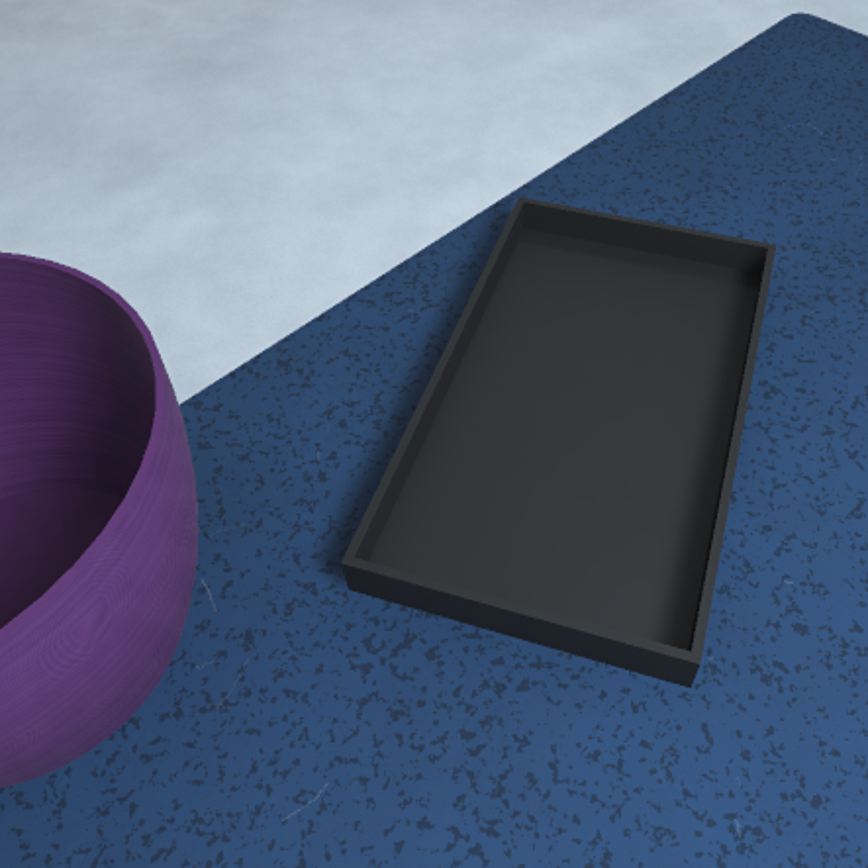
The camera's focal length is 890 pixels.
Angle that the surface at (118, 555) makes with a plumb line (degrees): 1°
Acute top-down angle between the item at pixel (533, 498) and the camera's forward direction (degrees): 25°
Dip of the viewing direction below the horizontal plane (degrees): 51°
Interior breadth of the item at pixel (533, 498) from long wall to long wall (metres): 0.094 m
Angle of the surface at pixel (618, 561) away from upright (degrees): 90°
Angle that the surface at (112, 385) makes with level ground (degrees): 79°
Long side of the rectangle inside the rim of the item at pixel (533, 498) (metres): 0.165 m
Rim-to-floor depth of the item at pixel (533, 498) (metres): 0.012 m
